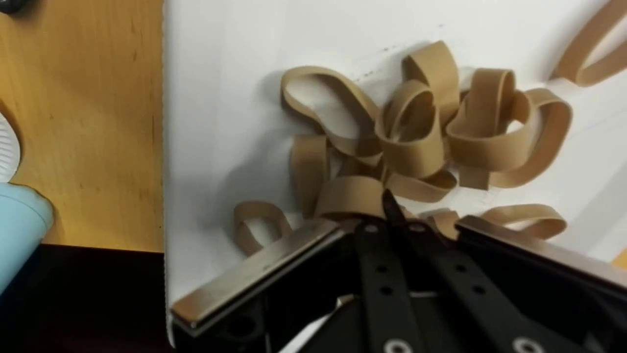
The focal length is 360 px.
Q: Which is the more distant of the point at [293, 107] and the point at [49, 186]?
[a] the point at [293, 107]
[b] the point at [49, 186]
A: [b] the point at [49, 186]
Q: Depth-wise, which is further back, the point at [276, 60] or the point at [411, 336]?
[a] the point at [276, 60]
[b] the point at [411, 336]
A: [a] the point at [276, 60]
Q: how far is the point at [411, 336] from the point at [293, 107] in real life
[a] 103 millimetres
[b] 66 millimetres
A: [a] 103 millimetres
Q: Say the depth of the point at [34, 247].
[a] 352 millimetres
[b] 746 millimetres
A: [a] 352 millimetres
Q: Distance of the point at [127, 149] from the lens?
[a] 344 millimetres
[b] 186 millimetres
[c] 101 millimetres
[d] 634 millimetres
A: [a] 344 millimetres
